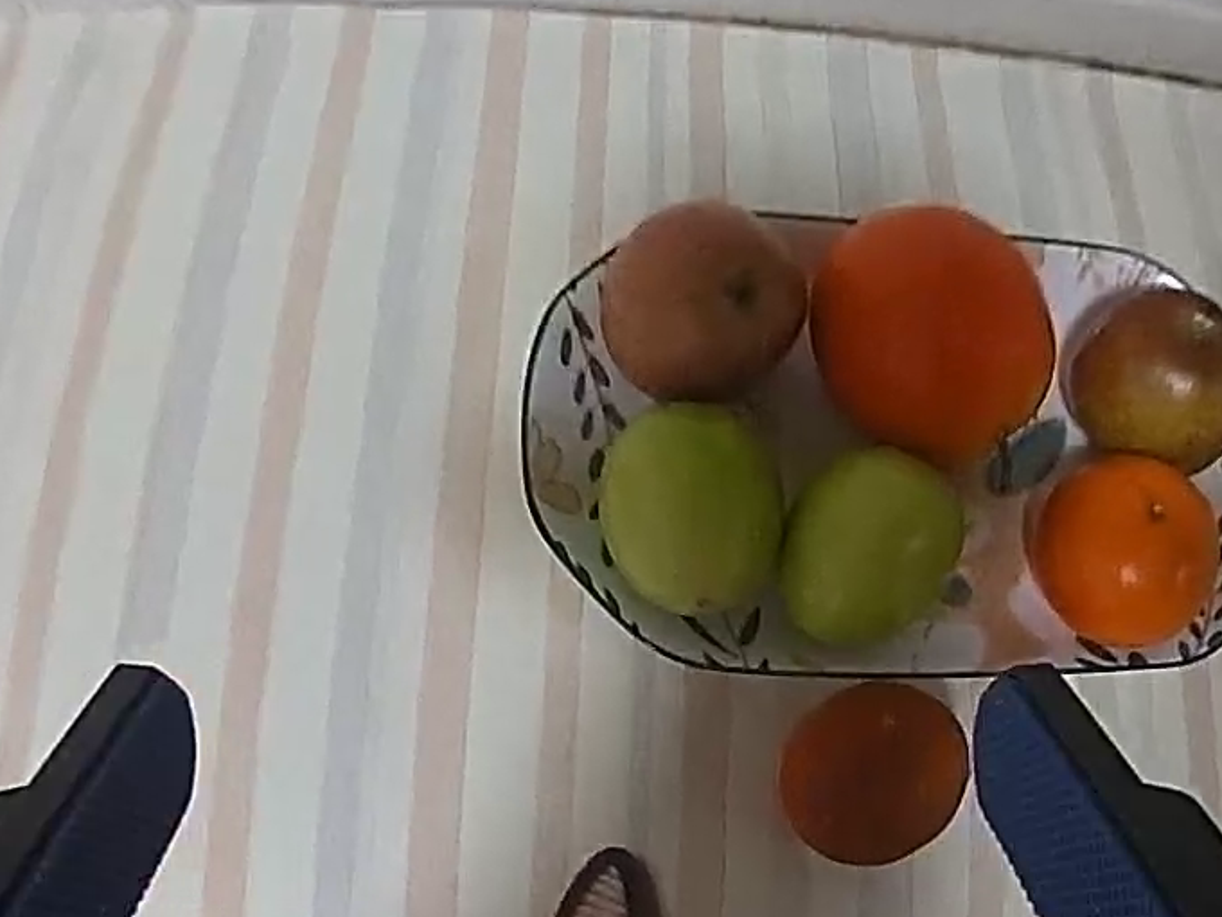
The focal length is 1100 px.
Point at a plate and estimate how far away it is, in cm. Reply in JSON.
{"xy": [994, 619], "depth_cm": 33.0}
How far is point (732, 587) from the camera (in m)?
0.30
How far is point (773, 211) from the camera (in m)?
0.37
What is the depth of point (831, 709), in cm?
29.2
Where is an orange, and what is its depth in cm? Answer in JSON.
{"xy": [933, 342], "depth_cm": 30.3}
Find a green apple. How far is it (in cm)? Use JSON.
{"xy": [683, 480], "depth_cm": 29.8}
